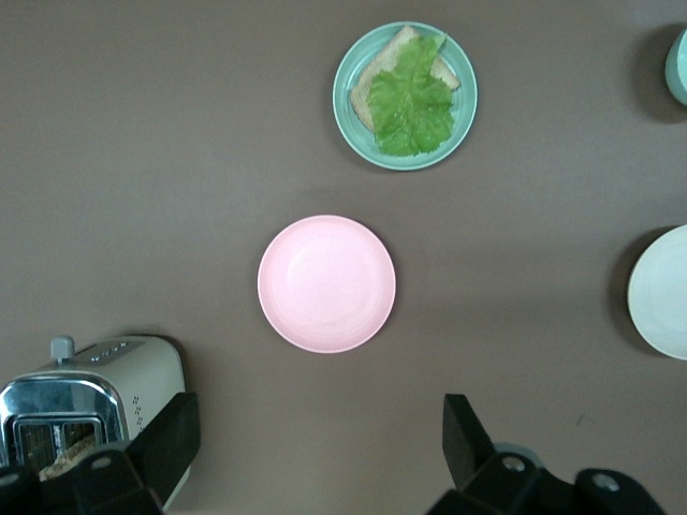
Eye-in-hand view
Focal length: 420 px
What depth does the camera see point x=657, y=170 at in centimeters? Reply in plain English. Point x=657, y=170 has a depth from the camera of 59.2cm.
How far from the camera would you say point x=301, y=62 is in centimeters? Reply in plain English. From the viewpoint of this photo, point x=301, y=62 is 59.4cm away.
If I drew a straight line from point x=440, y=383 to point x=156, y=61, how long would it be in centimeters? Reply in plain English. Straight-line distance, point x=440, y=383 to point x=156, y=61: 63.8cm.
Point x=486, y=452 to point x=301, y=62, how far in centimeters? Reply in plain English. distance from point x=486, y=452 to point x=301, y=62 is roughly 59.6cm
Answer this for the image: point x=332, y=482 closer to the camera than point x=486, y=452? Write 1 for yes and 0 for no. 0
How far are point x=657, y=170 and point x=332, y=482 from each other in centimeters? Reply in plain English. As the crow flies, point x=657, y=170 to point x=332, y=482 is 67.6cm.
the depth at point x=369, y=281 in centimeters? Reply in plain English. From the viewpoint of this photo, point x=369, y=281 is 61.8cm away.
